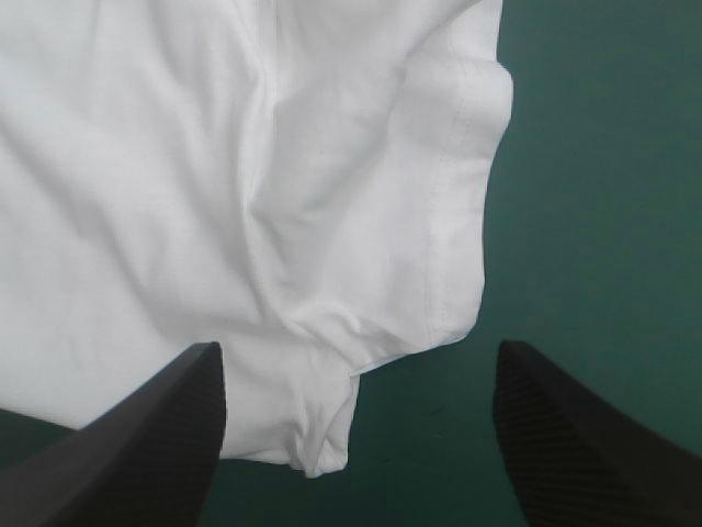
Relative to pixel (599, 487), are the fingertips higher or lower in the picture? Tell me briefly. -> The fingertips are higher in the picture.
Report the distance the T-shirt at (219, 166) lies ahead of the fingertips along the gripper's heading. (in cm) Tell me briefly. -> Approximately 12.4cm.
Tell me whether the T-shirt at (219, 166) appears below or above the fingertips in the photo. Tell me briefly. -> The T-shirt at (219, 166) appears above the fingertips in the photo.
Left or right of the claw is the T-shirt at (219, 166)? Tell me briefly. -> Easy: left.
